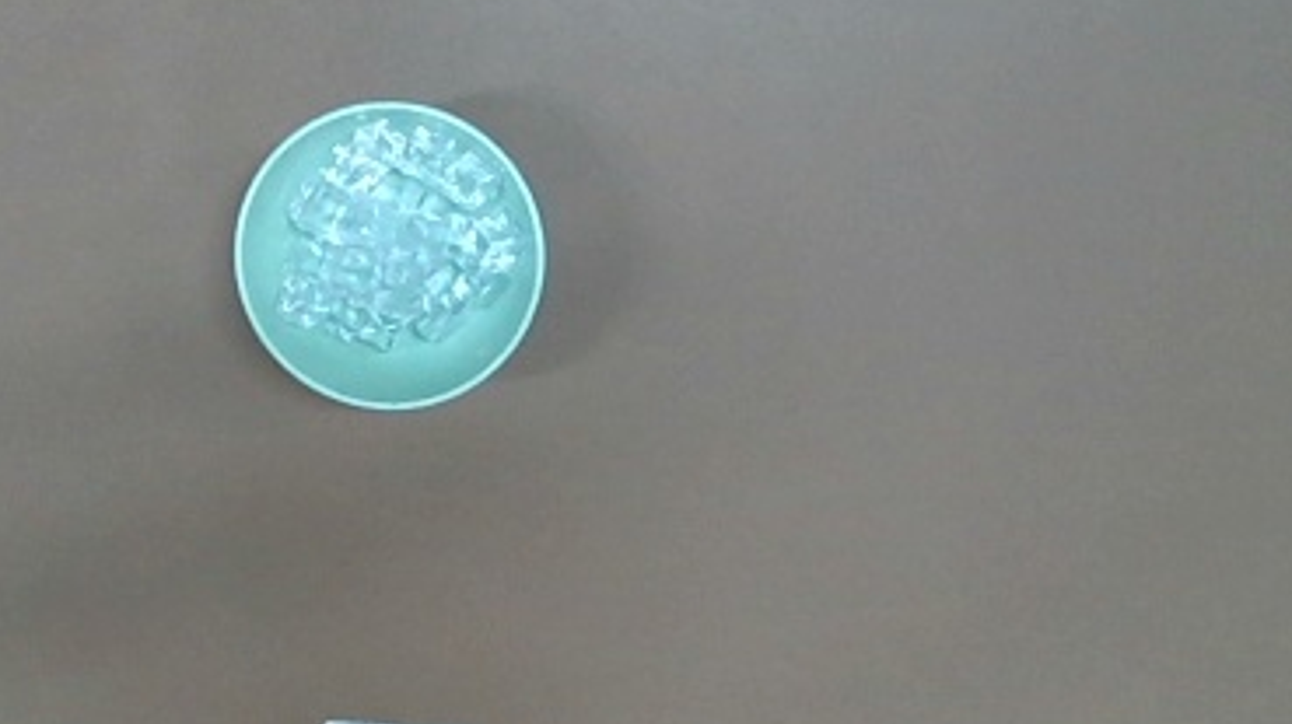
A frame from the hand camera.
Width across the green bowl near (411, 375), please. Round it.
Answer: Roughly 5 inches
